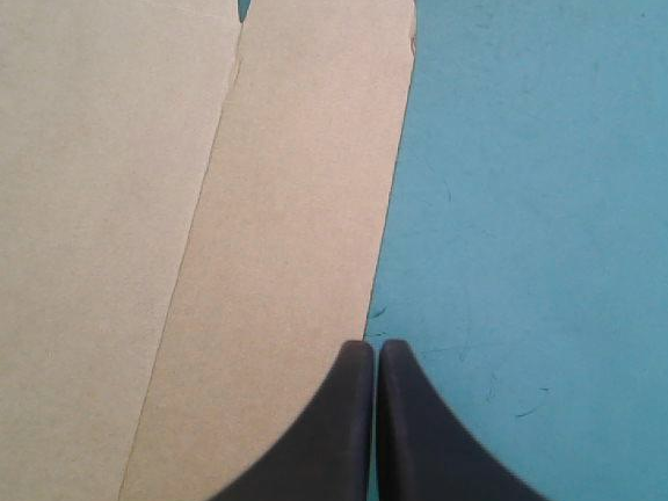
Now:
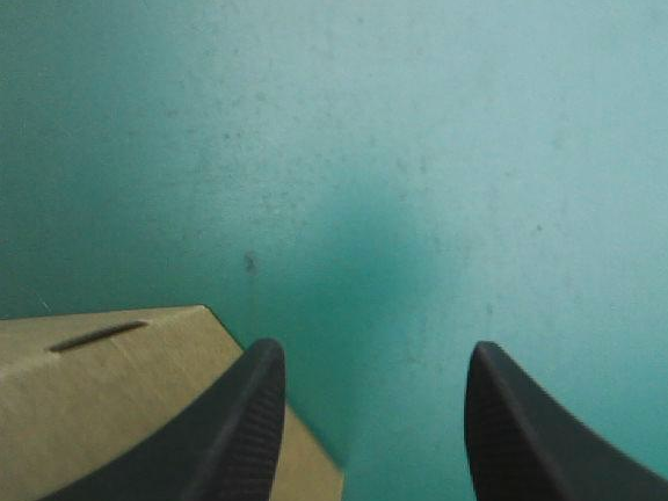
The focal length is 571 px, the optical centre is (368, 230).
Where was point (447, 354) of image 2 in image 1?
[558, 90]
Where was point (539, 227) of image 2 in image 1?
[649, 11]
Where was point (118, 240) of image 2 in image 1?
out of view
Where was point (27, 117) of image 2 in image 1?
out of view
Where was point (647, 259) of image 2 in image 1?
out of view
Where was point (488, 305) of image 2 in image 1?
[599, 59]
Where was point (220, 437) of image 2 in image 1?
on the gripper
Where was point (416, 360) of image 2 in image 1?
[532, 89]
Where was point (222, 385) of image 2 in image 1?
on the gripper
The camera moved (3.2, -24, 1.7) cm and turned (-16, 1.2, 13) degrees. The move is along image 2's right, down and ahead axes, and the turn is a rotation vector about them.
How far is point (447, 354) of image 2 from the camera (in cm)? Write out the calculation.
Match in image 1: (558, 90)
Lens distortion: small
Without the rotation = (558, 90) rotated by (16, -1.2, -13) degrees = (508, -139)
Shift in y = -139 - 354 = -493 px
Pixels from centre = -139 - 230 = -369 px
Depth = (focal length × move down - pixels from centre × move ahead) / shift = (571 × (-24) - (-369) × 1.7) / (-493) = (-13704 - (-627.3)) / (-493) = -13076.7 / (-493) = 26.5 cm
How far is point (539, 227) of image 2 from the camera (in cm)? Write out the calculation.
Match in image 1: (649, 11)
Lens distortion: small
Without the rotation = (649, 11) rotated by (16, -1.2, -13) degrees = (599, -267)
Shift in y = -267 - 227 = -494 px
Pixels from centre = -267 - 230 = -497 px
Depth = (focal length × move down - pixels from centre × move ahead) / shift = (571 × (-24) - (-497) × 1.7) / (-494) = (-13704 - (-844.9)) / (-494) = -12859.1 / (-494) = 26.0 cm
